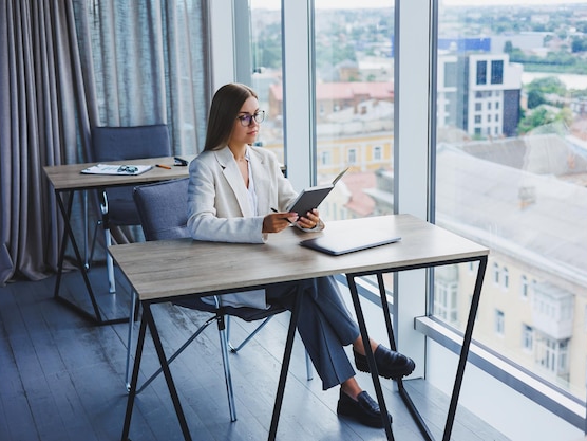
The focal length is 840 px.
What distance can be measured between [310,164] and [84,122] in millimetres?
1472

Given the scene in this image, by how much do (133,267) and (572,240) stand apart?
1.40 meters

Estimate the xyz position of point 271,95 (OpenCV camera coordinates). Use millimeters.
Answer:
(-132, -759, 5139)

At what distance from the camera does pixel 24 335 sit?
4.11 meters

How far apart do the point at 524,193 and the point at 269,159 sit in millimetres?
971

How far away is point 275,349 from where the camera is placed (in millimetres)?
3818

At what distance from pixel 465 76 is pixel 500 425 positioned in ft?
4.26

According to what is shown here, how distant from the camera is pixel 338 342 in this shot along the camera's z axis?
9.87ft

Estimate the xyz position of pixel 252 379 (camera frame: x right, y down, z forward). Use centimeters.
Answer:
(-17, 66, 350)

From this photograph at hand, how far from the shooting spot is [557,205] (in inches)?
108

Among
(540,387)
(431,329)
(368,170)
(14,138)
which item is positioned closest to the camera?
(540,387)

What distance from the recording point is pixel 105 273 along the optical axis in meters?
5.22

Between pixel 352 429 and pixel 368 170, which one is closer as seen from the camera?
pixel 352 429

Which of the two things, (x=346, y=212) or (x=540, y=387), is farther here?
(x=346, y=212)

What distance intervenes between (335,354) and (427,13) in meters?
1.36

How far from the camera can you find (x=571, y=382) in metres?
2.75

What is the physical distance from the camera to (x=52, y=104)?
505 centimetres

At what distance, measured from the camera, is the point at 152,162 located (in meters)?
4.60

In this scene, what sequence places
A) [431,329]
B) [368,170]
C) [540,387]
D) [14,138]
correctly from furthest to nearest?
[14,138] → [368,170] → [431,329] → [540,387]

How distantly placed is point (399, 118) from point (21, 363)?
197 centimetres

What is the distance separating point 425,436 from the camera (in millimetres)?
2971

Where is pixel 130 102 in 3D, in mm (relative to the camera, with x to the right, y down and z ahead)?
(-1030, -747, 5338)
